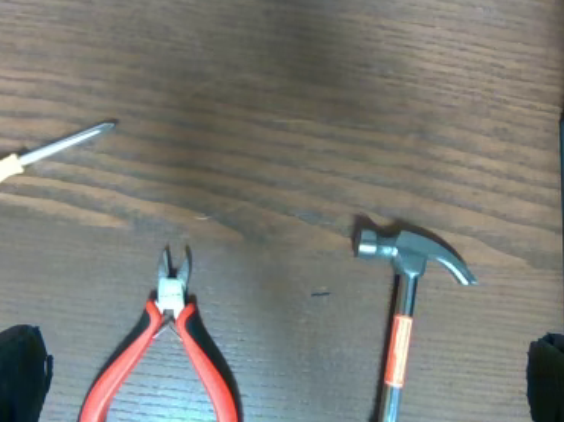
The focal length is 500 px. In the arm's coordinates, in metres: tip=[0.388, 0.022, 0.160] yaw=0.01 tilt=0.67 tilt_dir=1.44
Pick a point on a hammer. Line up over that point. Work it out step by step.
Hammer: pixel (406, 249)
Where the gripper would land: (252, 313)
Offset right in the image ≈ 0.080 m
Offset up in the image ≈ 0.034 m
Image right, in the arm's axes = (cos(yaw), sin(yaw)) = (cos(0.01), sin(0.01)) = (1.000, 0.010)
Image up, in the arm's axes = (-sin(yaw), cos(yaw)) = (-0.010, 1.000)
Move = offset right * image right + offset up * image up = 0.080 * (1.000, 0.010) + 0.034 * (-0.010, 1.000) = (0.080, 0.035) m
New position = tip + move = (0.388, 0.022) + (0.080, 0.035) = (0.468, 0.057) m
Length of the move = sqrt(0.080^2 + 0.035^2) = 0.087 m
Lined up already (within 0.02 m)? 0.087 >= 0.02, so no
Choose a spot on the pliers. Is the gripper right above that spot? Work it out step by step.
Pliers: pixel (169, 310)
Where the gripper would land: (252, 313)
Offset right in the image ≈ -0.042 m
Offset up in the image ≈ 0.002 m
Image right, in the arm's axes = (cos(yaw), sin(yaw)) = (cos(0.01), sin(0.01)) = (1.000, 0.010)
Image up, in the arm's axes = (-sin(yaw), cos(yaw)) = (-0.010, 1.000)
Move = offset right * image right + offset up * image up = -0.042 * (1.000, 0.010) + 0.002 * (-0.010, 1.000) = (-0.042, 0.002) m
New position = tip + move = (0.388, 0.022) + (-0.042, 0.002) = (0.346, 0.024) m
Length of the move = sqrt((-0.042)^2 + 0.002^2) = 0.042 m
Lined up (within 0.02 m)? 0.042 >= 0.02, so no
